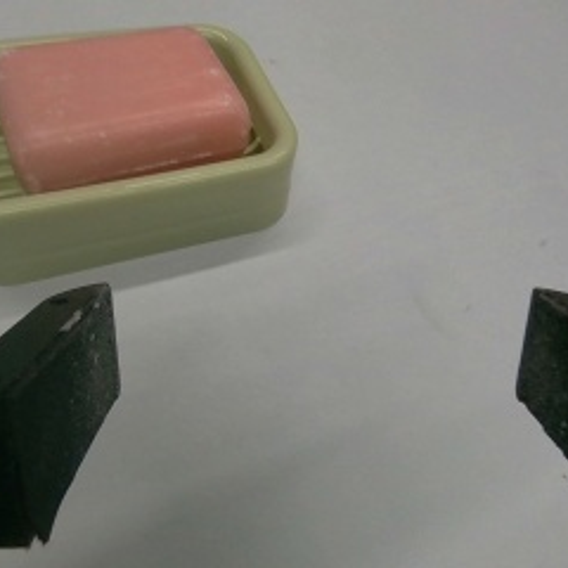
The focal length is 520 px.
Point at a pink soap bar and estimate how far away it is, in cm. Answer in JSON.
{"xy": [121, 105], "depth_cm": 16.1}
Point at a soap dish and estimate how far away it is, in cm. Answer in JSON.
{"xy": [24, 237], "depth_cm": 15.7}
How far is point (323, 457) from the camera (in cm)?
15.7
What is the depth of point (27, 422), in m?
0.068
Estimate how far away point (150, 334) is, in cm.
17.0
